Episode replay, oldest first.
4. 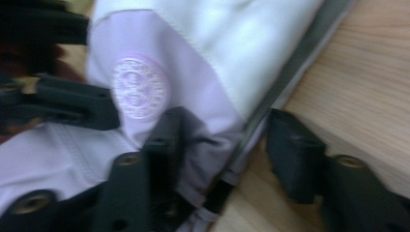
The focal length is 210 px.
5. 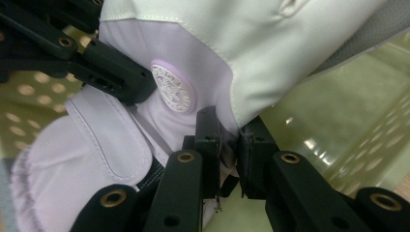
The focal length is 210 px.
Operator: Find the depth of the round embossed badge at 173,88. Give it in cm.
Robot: ~8.7 centimetres
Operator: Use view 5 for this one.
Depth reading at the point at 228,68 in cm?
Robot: ~7.6 centimetres
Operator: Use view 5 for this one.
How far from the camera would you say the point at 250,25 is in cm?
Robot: ~6.6 centimetres
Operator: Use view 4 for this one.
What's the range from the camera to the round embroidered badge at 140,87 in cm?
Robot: ~9.0 centimetres
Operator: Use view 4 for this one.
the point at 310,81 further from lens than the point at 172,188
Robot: Yes
